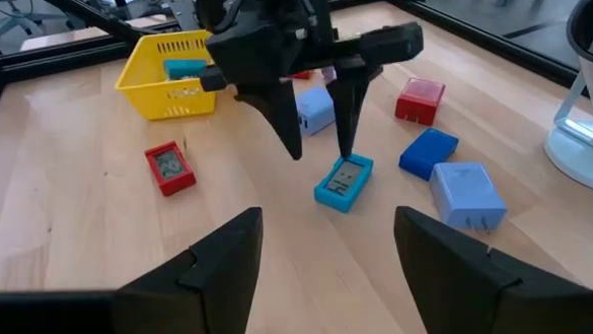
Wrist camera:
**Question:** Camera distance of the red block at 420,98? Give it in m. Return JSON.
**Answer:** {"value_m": 0.378}

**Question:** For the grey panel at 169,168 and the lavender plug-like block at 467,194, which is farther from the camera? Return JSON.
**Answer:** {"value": "grey panel"}

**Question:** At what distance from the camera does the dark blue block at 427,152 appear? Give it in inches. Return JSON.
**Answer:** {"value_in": 13.0}

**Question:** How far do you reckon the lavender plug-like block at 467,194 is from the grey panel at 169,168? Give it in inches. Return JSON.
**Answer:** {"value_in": 11.2}

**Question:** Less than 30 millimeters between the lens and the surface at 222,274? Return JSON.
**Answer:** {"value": false}

